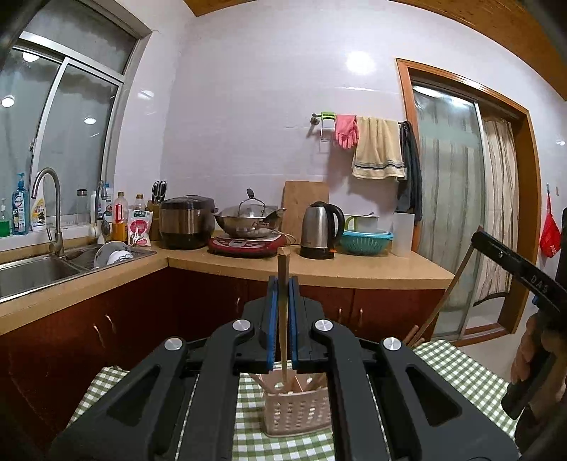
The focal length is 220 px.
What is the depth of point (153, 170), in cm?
132.9
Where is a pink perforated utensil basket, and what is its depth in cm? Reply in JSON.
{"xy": [296, 413], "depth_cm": 25.5}
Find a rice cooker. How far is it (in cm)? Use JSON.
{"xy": [186, 218], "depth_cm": 90.8}
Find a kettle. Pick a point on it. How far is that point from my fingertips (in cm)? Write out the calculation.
Where the fingertips would meet: pixel (283, 285), depth ≈ 13.1 cm
Kettle: pixel (319, 237), depth ≈ 88.3 cm
Ahead = object depth - fingertip depth = 88.3 - 13.1 = 75.2 cm
Right of the fingertips ≈ 14.8 cm
Down from the fingertips ≈ 0.1 cm
Straight-line distance = √(ahead² + right² + down²) = √(75.2² + 14.8² + 0.1²) = 76.6 cm
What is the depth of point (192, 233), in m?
0.929
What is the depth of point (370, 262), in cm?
84.1
